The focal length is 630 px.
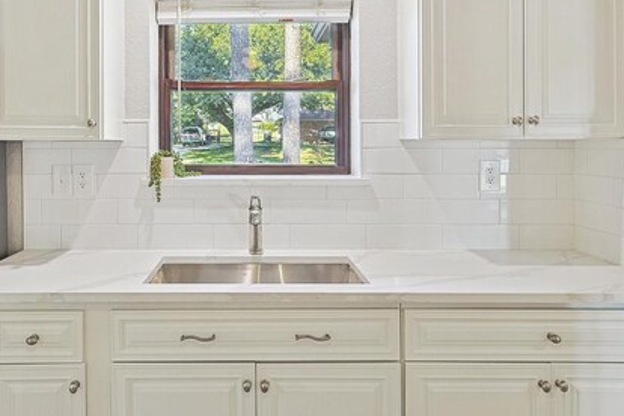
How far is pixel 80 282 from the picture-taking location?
1937 millimetres

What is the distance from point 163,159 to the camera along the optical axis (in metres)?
2.46

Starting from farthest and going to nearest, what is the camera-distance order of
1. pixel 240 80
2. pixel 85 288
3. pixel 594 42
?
pixel 240 80, pixel 594 42, pixel 85 288

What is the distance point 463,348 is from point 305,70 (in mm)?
1350

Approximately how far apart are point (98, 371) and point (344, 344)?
29.4 inches

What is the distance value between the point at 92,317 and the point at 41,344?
173 mm

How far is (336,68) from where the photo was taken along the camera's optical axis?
2713mm

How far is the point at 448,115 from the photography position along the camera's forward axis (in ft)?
7.29

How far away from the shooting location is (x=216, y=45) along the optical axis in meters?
2.66

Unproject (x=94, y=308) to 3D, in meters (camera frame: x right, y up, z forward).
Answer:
(-0.66, -0.30, 1.87)

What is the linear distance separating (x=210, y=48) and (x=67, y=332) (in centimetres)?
137

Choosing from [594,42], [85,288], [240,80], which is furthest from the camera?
[240,80]

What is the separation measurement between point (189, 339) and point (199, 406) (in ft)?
0.65

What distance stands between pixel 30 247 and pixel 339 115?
4.60 feet

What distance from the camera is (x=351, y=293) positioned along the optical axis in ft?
6.24

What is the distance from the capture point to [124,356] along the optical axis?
6.17 feet

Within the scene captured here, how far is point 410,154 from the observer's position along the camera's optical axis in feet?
8.44

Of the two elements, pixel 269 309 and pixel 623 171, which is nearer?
pixel 269 309

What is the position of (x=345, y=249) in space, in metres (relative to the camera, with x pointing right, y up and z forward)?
(0.13, -0.16, 2.57)

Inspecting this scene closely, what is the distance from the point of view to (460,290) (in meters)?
1.95

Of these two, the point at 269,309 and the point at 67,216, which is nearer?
the point at 269,309

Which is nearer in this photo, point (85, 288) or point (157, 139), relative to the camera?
point (85, 288)

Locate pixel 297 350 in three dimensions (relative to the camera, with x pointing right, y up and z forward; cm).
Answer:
(-5, -43, 193)
